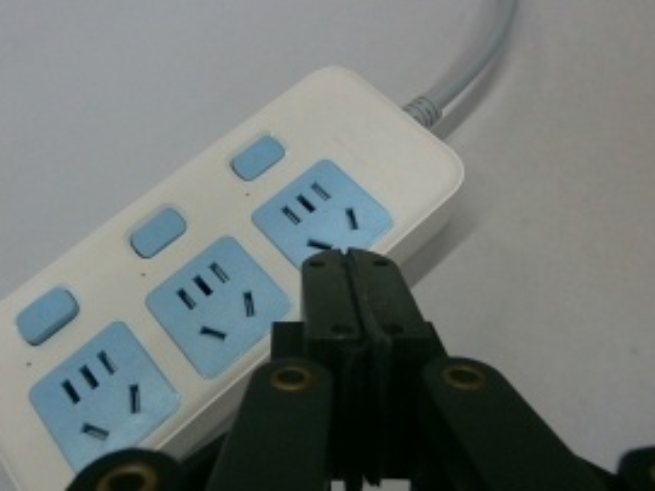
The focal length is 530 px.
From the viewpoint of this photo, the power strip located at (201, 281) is 0.162m away.
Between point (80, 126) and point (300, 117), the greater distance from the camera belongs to point (80, 126).
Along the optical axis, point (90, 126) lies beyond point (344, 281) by 0.122m.
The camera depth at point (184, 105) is 0.232m.
